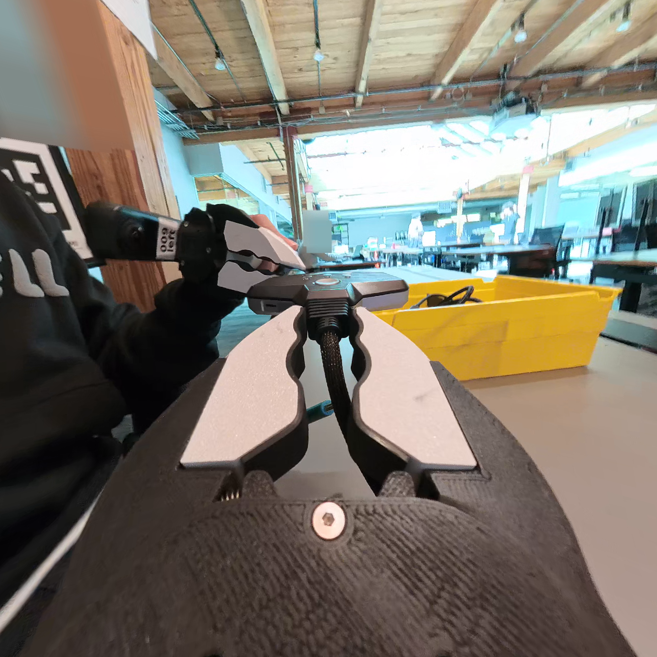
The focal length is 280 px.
### Where along the depth axis is the point at <482, 120>, counting from the camera? No need to be exact. Reply in plain English.
That's 4.86 meters.

### Of the point at <159, 246> and the point at <355, 46>, which sits deeper in the scene? Reply in plain English.
That's the point at <355, 46>.

### closest to cam between the point at <315, 372> and the point at <372, 481>? Reply in plain English.
the point at <372, 481>

### Depth check: which is nearer the camera, the point at <363, 363> or the point at <175, 8>? Reply in plain English.
Looks like the point at <363, 363>.

### Not the pixel distance, the real one: how far is the point at <315, 372> from the point at <363, 363>? No need to be exact. Reply in plain English.
0.32 meters or so.

### In three-dimensional space, how far apart are the point at <482, 120> and the point at <175, 8>? No need to be exact. Reply in plain English.
~4.77 meters

